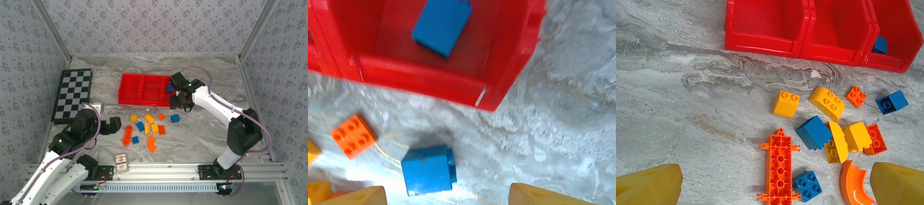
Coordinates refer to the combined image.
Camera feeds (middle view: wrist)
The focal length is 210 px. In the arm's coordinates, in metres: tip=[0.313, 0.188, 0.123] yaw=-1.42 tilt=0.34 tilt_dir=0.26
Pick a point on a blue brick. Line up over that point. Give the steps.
Blue brick: at (441, 21)
Going straight down, the gripper lands at: (451, 141)
Error right in the picture ~ -0.004 m
Error up in the picture ~ 0.098 m
Picture right, in the arm's axes = (cos(yaw), sin(yaw)) = (cos(-1.42), sin(-1.42)) = (0.150, -0.989)
Picture up, in the arm's axes = (-sin(yaw), cos(yaw)) = (0.989, 0.150)
Move = error right * picture right + error up * picture up = -0.004 * (0.150, -0.989) + 0.098 * (0.989, 0.150) = (0.096, 0.019) m
New position = tip + move = (0.313, 0.188) + (0.096, 0.019) = (0.409, 0.207) m
Length of the move = sqrt(0.096**2 + 0.019**2) = 0.098 m
Lined up before the move (within 0.02 m)? 0.098 >= 0.02, so no
